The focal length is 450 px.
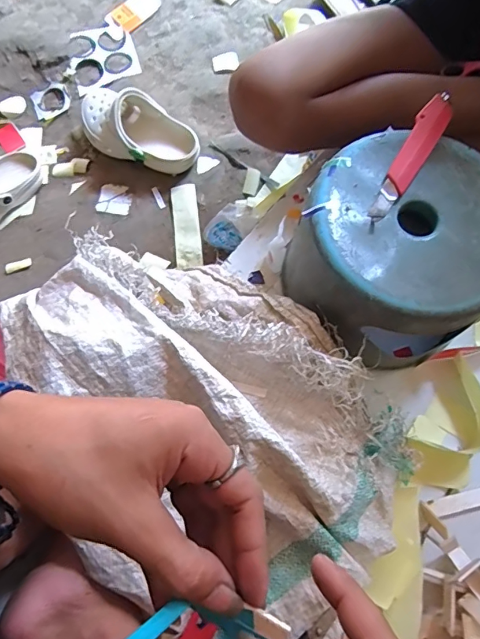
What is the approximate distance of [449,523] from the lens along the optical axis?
21.87 inches

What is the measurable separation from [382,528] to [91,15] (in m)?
1.07

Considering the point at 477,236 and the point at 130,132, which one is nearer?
the point at 477,236

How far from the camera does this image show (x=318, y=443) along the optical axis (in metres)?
0.46

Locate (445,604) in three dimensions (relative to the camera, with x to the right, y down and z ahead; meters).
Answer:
(0.215, 0.300, 0.474)

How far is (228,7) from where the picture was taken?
3.014ft

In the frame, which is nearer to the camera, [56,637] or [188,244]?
[56,637]

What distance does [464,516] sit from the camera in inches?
21.61

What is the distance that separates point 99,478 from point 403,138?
1.555ft

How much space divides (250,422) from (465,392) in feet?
1.04

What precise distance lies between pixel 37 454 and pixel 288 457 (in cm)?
27.8

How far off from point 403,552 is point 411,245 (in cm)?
33.4

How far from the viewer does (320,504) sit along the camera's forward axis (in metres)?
0.43

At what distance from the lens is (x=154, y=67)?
0.89 metres

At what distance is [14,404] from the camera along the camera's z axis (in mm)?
201

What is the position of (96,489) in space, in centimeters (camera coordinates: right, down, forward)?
(-6.0, 7.1, 18.9)

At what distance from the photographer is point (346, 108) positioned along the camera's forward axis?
22.95 inches

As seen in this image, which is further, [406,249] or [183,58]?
[183,58]

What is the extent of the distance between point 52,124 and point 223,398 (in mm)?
753

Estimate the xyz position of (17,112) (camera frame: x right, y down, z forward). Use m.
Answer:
(-0.447, -0.416, 0.906)

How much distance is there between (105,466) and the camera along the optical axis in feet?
0.63

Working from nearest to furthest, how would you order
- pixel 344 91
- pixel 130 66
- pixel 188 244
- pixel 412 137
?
pixel 412 137 → pixel 344 91 → pixel 188 244 → pixel 130 66

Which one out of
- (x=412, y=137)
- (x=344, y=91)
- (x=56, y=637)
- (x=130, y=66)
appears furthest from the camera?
(x=130, y=66)
